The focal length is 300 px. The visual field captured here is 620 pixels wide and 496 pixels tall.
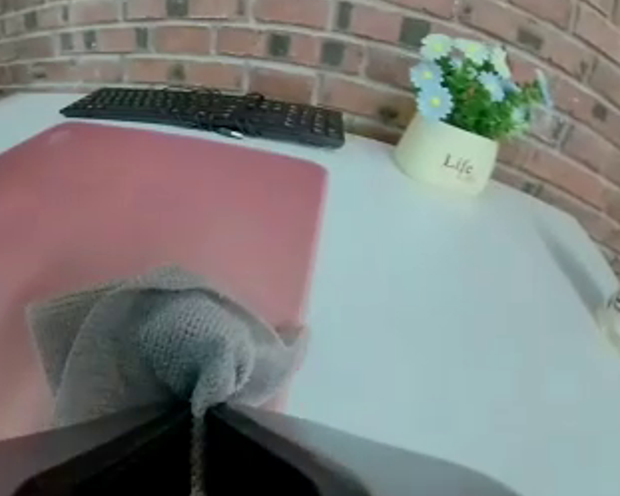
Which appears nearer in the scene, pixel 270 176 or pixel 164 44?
pixel 270 176

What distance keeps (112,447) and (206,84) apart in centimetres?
54.8

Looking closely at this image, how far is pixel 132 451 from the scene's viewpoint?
60mm

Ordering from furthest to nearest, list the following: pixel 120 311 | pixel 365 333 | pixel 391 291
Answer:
pixel 391 291 > pixel 365 333 > pixel 120 311

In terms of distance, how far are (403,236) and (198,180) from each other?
20.0 cm

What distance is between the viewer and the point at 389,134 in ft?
1.66

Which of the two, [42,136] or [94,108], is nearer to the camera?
[42,136]

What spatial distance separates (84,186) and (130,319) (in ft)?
0.67

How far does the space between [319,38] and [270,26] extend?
0.259 ft

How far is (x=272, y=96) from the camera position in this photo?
1.571 feet

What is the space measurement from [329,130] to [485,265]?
0.24 meters

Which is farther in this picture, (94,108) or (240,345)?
(94,108)

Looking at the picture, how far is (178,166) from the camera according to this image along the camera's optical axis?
0.940 feet

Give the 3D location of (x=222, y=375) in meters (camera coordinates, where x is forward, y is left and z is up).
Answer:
(0.098, 0.029, -0.045)

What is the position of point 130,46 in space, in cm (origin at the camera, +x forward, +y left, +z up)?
(41.7, 29.9, 37.9)

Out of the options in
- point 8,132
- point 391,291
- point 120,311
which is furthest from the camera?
point 8,132

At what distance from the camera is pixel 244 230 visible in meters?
0.23

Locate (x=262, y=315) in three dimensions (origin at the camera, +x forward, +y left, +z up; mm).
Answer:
(178, 28, -41)

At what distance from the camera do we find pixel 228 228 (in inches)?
9.07

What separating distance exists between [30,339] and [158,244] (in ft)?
0.36

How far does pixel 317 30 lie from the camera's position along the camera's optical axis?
412mm

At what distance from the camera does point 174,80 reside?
46.1cm

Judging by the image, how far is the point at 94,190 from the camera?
225 mm
